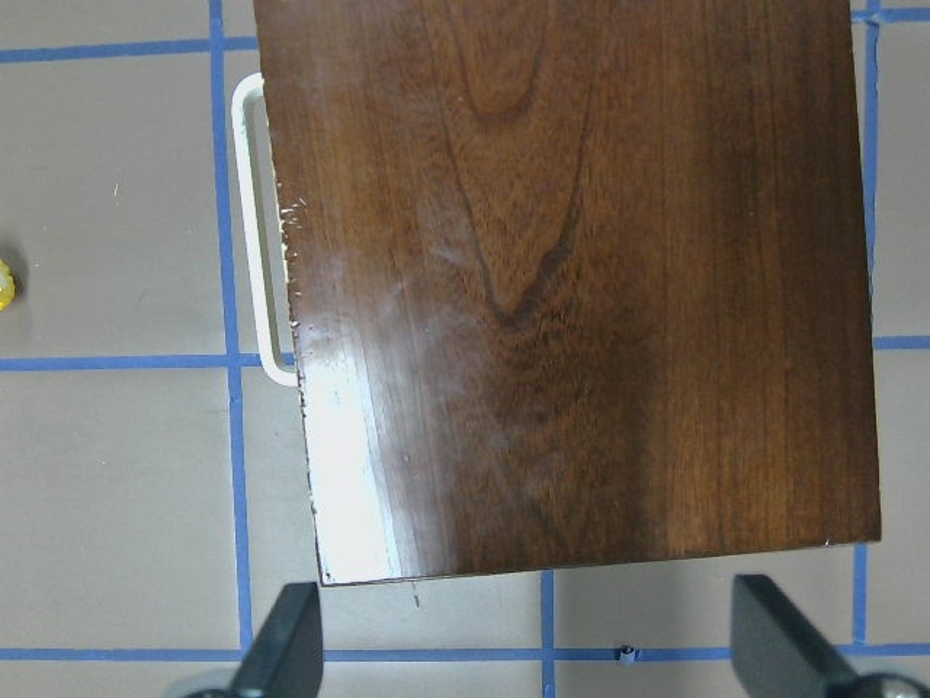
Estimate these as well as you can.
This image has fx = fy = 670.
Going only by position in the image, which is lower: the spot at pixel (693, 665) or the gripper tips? the spot at pixel (693, 665)
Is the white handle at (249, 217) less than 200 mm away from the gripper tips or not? nope
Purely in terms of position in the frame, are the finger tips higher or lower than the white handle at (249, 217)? lower
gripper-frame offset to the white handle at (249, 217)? left by 143 mm, then up by 109 mm, then forward by 246 mm
